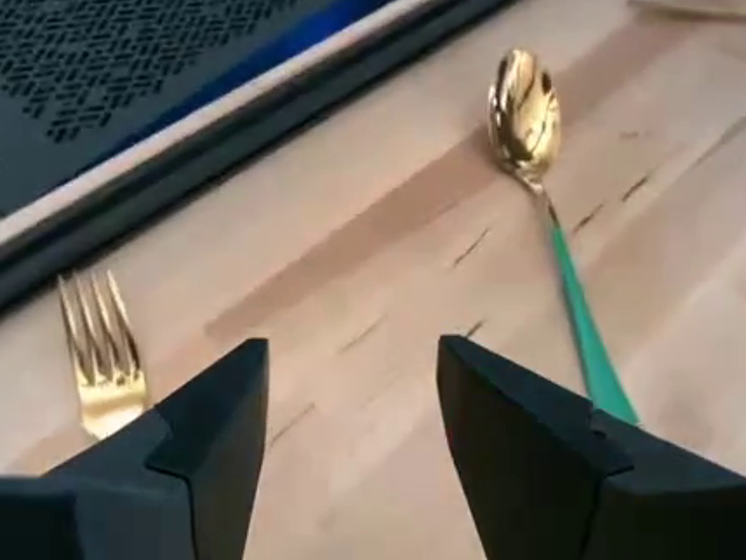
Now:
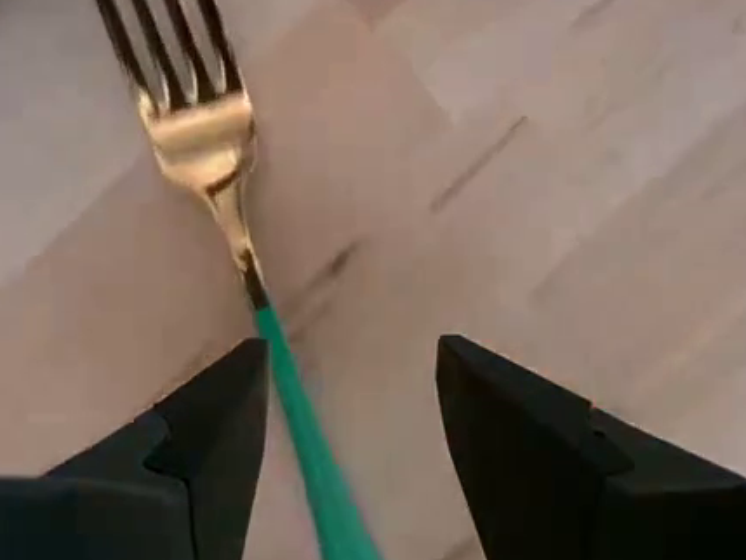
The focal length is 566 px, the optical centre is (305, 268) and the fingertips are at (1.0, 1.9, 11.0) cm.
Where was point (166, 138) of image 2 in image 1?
[90, 404]
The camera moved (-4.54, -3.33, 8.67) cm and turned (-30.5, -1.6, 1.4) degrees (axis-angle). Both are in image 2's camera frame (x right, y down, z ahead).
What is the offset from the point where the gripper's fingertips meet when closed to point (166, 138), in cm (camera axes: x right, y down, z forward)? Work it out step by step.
Match in image 1: (90, 404)
Lens distortion: small
With the camera's turn undone = (90, 404) rotated by (30.5, 1.6, -1.4) degrees = (105, 100)
Disparity in x = 105 - 166 = -61 px
Pixels from centre = 105 - 305 = -200 px
Depth = (focal length · move right - pixels from centre · move ahead) / disparity = (566 · (-4.54) - (-200) · 8.67) / (-61) = (-2569.64 - (-1734)) / (-61) = -835.64 / (-61) = 13.7 cm
Right of the camera = (x - centre x) · depth / focal length = (166 - 305) · 13.7 / 566 = -3.4 cm
Down from the camera = (y - centre y) · depth / focal length = (138 - 268) · 13.7 / 566 = -3.1 cm
From the fingertips = (right, down, depth) - fingertips = (-3.4, -3.1, 13.7) - (1.0, 1.9, 11.0) = (-4.4, -5.0, 2.7) cm
Between the fingers? no
